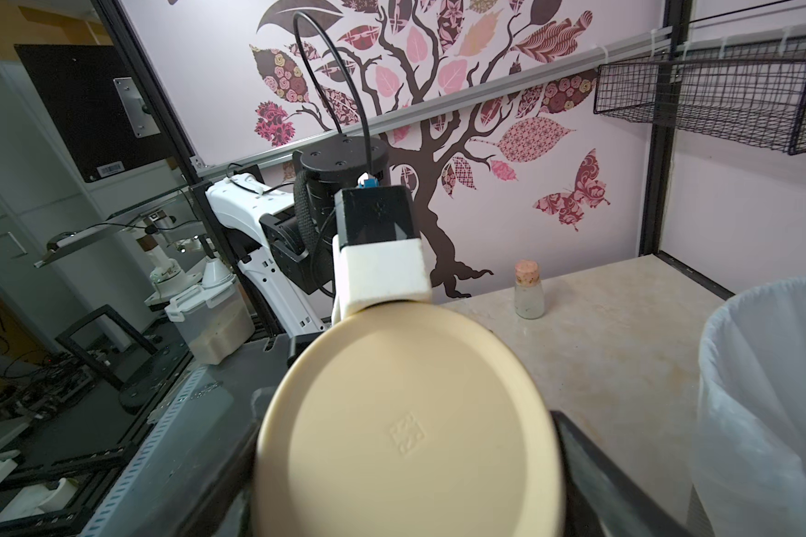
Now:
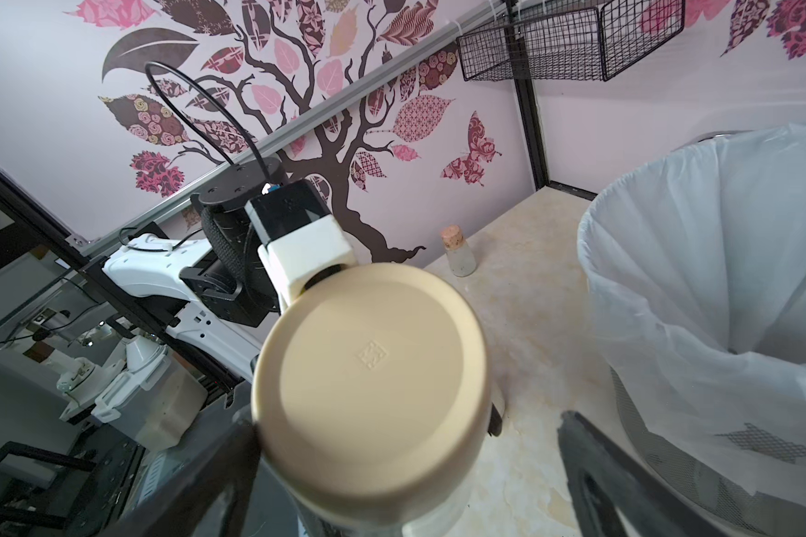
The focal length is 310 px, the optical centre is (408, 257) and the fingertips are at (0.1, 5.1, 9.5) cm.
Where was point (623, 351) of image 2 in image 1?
[741, 509]
